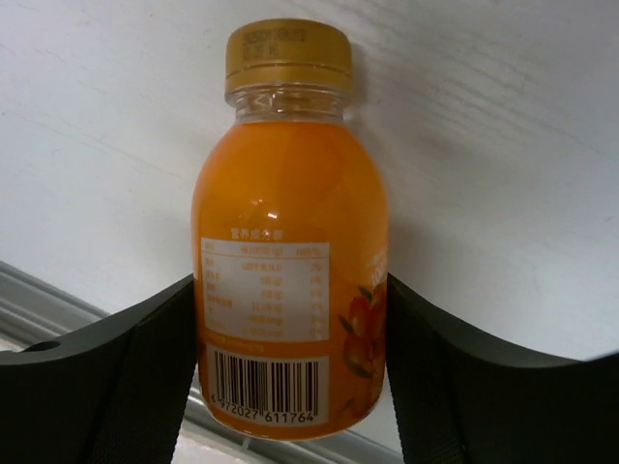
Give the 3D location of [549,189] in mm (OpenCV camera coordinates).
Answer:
(85, -17, 133)

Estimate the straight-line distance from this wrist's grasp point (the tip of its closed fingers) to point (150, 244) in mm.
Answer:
77

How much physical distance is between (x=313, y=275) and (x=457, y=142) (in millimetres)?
75

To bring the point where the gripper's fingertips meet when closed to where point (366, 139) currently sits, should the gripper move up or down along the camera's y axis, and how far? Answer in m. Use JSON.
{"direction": "up", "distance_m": 0.053}

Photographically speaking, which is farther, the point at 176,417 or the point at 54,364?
the point at 176,417

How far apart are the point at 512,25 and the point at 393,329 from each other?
0.104 meters

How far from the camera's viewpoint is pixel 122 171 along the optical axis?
0.553 feet

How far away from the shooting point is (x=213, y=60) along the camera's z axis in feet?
0.465

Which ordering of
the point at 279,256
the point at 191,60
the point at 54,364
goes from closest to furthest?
the point at 54,364 < the point at 279,256 < the point at 191,60

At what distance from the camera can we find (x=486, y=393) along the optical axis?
0.062 meters

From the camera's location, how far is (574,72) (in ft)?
0.389

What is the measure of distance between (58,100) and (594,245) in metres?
0.223

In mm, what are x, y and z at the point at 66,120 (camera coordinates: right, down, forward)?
(-107, -52, 165)

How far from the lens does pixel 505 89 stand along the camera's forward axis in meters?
0.124

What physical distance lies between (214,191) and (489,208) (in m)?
0.099

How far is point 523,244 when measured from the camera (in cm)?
14.2

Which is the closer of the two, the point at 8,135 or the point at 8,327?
the point at 8,135

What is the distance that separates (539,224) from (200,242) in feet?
0.392

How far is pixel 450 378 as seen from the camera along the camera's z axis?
0.077m

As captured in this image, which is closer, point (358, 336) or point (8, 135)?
point (358, 336)

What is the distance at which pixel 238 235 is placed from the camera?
101 millimetres

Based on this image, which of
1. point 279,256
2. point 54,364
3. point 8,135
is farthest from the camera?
point 8,135

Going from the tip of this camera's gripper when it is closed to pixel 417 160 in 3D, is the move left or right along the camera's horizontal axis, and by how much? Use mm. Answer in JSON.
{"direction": "right", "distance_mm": 46}

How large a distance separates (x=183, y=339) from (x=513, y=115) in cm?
13.2

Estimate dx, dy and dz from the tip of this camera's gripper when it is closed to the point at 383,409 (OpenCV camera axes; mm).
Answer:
(43, 69, 38)

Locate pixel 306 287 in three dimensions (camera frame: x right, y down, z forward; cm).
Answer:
(-0.1, 1.3, 10.1)

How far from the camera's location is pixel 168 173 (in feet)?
0.537
